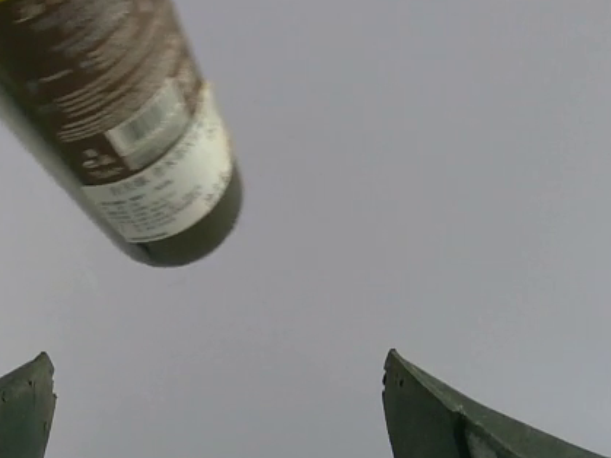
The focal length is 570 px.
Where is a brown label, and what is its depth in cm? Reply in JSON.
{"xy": [95, 44], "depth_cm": 17.0}
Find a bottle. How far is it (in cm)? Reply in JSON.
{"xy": [69, 34], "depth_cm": 16.4}
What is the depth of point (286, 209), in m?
0.665
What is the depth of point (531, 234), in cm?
67.7
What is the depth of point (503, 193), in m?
0.669
